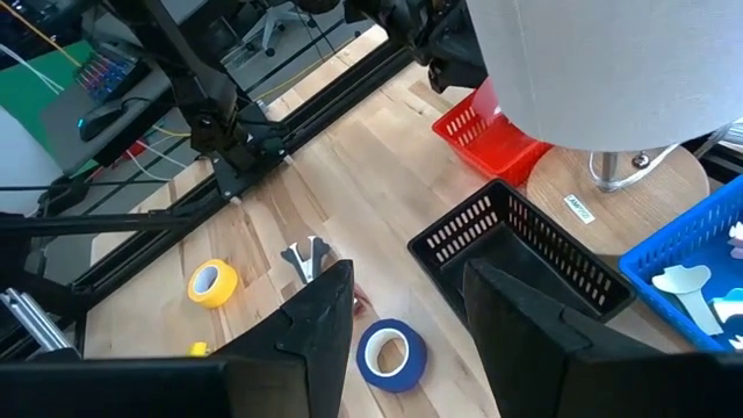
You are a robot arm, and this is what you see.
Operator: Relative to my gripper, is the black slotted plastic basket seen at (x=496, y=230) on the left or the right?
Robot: Right.
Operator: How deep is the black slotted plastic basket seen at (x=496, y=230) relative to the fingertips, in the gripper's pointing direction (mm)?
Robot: 253 mm.
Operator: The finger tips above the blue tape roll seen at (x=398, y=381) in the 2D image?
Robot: Yes.
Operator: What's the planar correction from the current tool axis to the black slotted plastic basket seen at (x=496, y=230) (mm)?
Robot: Right: 108 mm, down: 97 mm.
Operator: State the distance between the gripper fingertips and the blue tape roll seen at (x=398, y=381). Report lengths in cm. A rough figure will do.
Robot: 25 cm.
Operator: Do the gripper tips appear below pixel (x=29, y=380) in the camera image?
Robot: No.
